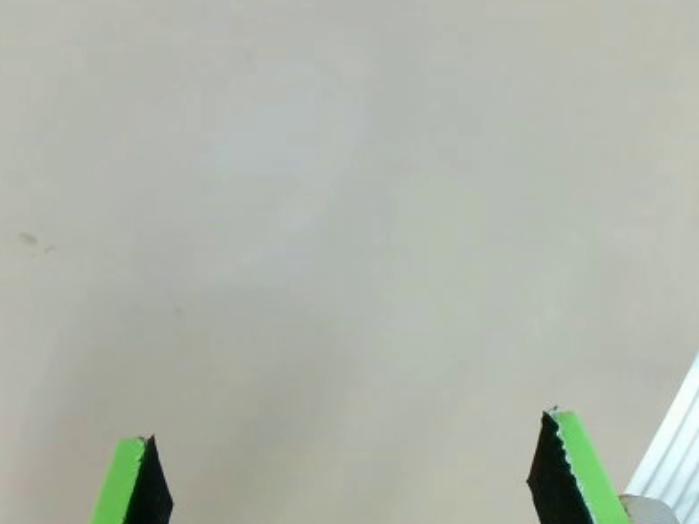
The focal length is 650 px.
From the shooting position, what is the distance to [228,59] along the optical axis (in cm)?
35.6

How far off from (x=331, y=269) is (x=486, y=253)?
0.325ft

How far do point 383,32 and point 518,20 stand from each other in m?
0.097

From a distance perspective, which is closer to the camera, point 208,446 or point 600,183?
point 208,446

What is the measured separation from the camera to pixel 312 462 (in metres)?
0.373

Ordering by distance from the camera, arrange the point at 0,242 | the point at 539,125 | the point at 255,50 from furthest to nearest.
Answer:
1. the point at 539,125
2. the point at 255,50
3. the point at 0,242

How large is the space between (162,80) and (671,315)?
15.07 inches

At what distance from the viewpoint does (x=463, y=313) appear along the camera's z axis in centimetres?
39.4

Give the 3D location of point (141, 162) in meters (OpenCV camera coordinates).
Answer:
(-0.116, -0.056, 0.345)

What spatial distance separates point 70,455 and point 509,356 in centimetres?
27.7

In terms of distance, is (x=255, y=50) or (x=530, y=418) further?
(x=530, y=418)

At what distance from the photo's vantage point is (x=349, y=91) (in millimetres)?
374

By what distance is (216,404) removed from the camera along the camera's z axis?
0.358 meters

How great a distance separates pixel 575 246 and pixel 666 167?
0.103 meters

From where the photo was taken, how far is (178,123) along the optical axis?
35.0 cm

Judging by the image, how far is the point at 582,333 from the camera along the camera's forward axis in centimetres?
41.6

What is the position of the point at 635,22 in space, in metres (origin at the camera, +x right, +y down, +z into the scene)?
(0.214, -0.179, 0.425)

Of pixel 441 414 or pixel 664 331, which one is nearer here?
pixel 441 414

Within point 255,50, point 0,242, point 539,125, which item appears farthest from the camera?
point 539,125

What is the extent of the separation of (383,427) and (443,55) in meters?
0.232

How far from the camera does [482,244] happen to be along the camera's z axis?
0.396 metres

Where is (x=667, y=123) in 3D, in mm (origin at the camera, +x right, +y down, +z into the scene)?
(237, -104, 433)

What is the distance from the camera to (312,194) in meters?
0.369
